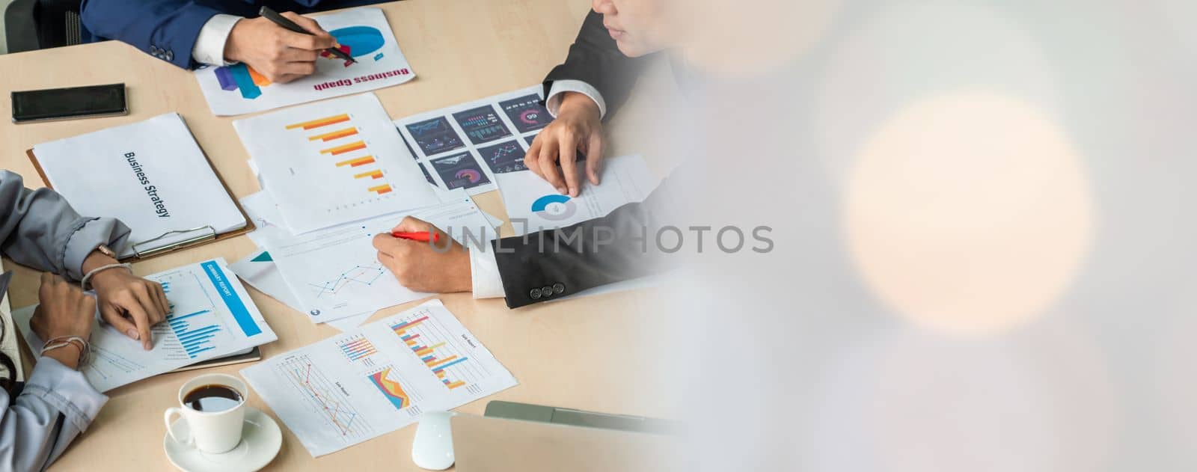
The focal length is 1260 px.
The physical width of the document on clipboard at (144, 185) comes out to 0.20 m.
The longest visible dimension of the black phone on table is 0.16 m.
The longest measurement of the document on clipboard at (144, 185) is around 0.31 m.
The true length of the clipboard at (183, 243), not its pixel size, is 0.29 m.
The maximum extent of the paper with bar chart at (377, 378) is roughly 0.26 m.
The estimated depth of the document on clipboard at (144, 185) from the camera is 1.68 m.
